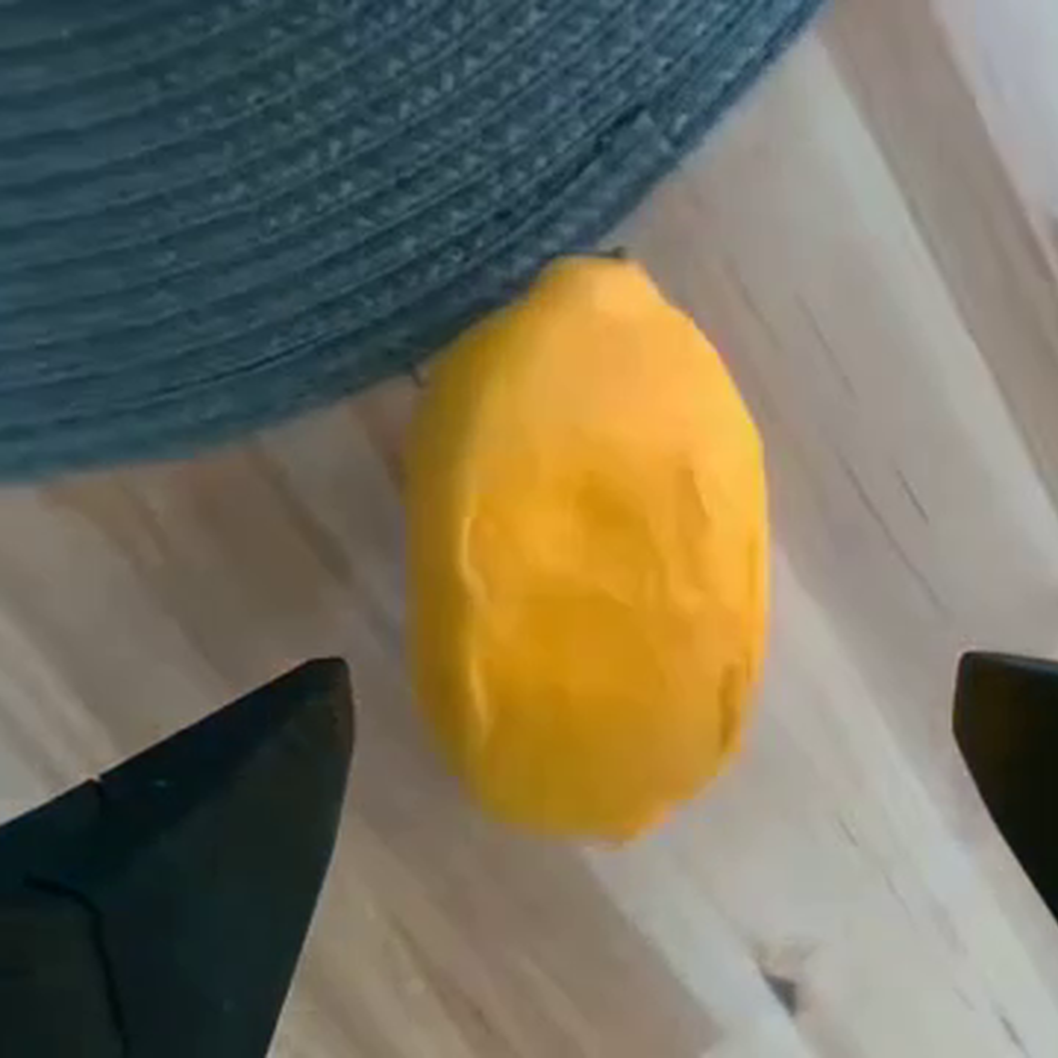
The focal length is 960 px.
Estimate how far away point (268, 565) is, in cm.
15.0
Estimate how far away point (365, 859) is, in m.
0.166
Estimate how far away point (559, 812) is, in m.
0.117
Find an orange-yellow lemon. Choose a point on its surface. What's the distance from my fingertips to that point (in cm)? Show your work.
Where the fingertips would meet: pixel (662, 694), depth ≈ 10.9 cm
Orange-yellow lemon: pixel (589, 495), depth ≈ 10.7 cm
Ahead = object depth - fingertip depth = 10.7 - 10.9 = -0.2 cm
Right of the fingertips ≈ -0.8 cm
Down from the fingertips ≈ -2.3 cm
Total distance = √(ahead² + right² + down²) = √((-0.2)² + (-0.8)² + (-2.3)²) = 2.4 cm
